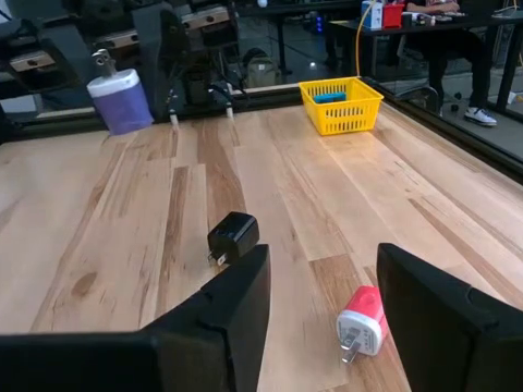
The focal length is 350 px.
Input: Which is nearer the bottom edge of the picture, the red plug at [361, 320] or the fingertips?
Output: the red plug at [361, 320]
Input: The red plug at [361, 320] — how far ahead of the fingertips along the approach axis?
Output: 8.4cm
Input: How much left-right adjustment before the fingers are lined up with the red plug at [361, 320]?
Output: right: 3.1cm
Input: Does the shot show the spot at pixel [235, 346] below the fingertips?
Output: yes
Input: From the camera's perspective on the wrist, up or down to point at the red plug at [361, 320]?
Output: down
